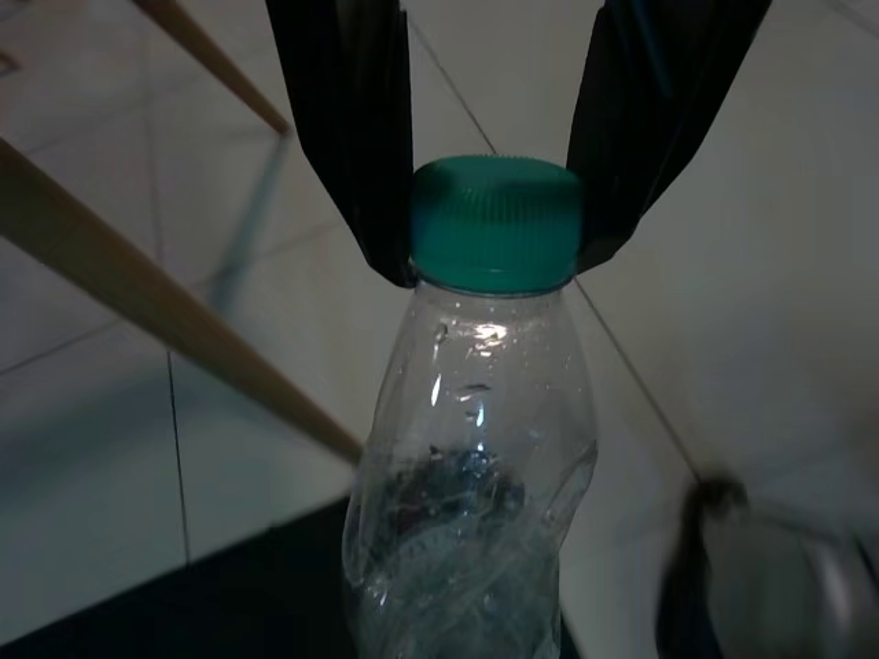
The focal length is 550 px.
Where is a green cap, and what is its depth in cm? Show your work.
Position in the image: (496, 220)
Endpoints: (412, 225), (580, 225)
Size in the image = 580 - 412 = 168 px
Actual size ≈ 2.7 cm
Distance from the camera = focal length × actual size / size in the image = 550 × 2.7 / 168 = 8.8 cm
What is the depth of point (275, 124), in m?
0.92
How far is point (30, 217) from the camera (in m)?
0.27
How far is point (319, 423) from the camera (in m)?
0.50
